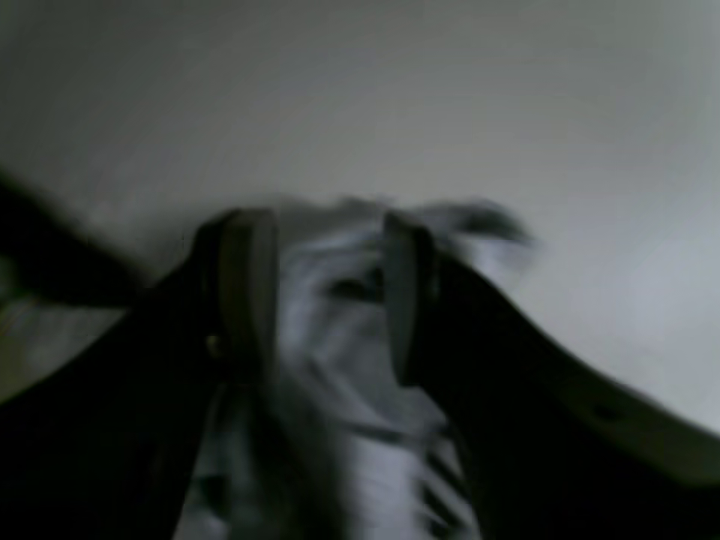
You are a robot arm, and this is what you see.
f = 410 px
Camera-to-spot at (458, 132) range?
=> ~9.9 inches.
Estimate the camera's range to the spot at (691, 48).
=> ~10.2 inches.
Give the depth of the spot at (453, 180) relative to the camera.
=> ~9.6 inches.
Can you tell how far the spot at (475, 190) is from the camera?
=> ~9.5 inches.
